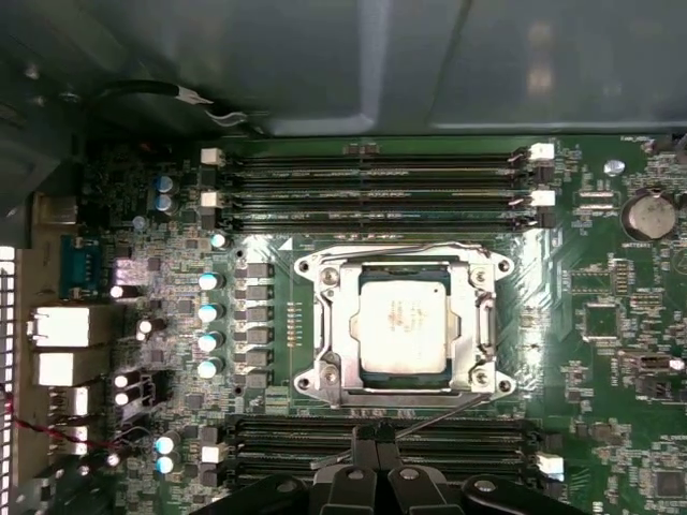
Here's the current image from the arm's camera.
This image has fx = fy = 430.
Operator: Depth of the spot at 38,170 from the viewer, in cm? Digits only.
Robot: 15.7
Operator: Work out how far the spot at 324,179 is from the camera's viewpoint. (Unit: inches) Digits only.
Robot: 8.0
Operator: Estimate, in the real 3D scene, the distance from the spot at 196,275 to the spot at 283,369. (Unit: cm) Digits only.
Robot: 6.2
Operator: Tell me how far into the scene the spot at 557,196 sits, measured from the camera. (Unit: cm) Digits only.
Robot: 20.0
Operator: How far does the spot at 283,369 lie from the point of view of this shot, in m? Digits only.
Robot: 0.204
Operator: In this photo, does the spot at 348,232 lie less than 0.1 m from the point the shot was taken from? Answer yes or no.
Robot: No
